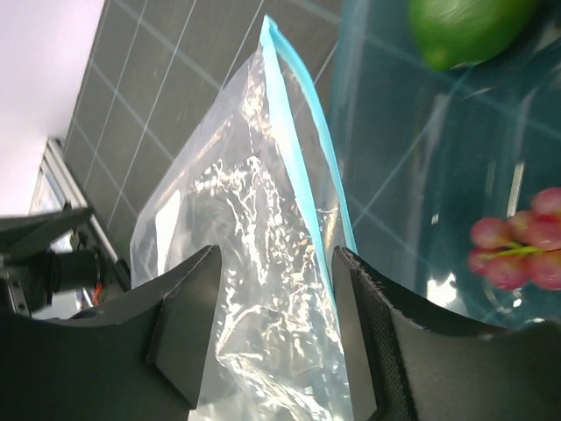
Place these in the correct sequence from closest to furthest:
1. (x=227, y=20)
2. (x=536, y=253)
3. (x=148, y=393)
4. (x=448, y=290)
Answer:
(x=148, y=393) < (x=536, y=253) < (x=448, y=290) < (x=227, y=20)

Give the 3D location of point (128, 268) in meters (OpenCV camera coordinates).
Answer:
(-0.225, 0.086, 0.501)

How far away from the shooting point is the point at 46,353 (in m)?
0.040

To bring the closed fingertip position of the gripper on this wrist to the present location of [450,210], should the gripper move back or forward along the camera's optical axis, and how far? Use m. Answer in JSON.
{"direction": "forward", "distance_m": 0.082}

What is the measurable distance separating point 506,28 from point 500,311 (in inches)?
6.47

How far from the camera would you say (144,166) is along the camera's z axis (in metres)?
0.463

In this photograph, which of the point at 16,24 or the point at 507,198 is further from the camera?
the point at 16,24

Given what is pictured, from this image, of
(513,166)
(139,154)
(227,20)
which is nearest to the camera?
(513,166)

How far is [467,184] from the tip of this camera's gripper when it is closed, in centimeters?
15.1

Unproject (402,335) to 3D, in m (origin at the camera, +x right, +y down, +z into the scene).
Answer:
(0.021, 0.022, 0.060)

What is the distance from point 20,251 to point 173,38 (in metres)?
0.296

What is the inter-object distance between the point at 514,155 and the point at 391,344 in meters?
0.198

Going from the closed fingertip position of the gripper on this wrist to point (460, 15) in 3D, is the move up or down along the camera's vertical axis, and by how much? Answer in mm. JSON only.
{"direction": "up", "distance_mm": 120}

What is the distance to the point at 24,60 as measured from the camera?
1.821 ft

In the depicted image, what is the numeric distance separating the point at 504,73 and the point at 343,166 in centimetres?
12.3

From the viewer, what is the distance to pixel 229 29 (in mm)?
361

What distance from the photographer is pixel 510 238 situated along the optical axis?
18.8 centimetres

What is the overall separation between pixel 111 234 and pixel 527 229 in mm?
522

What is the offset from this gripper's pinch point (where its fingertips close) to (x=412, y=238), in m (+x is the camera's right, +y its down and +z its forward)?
(0.097, 0.002, 0.099)

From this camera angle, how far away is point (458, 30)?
18.1cm

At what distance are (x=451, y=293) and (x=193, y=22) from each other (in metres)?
0.388

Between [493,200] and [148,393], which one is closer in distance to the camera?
[148,393]

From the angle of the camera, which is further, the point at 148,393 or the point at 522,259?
the point at 522,259

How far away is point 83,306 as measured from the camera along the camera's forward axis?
0.576 metres

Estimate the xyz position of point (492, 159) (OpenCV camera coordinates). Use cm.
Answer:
(13.4, -3.2, 21.6)

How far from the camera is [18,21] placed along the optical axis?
520 mm

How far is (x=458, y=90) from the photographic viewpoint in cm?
22.7
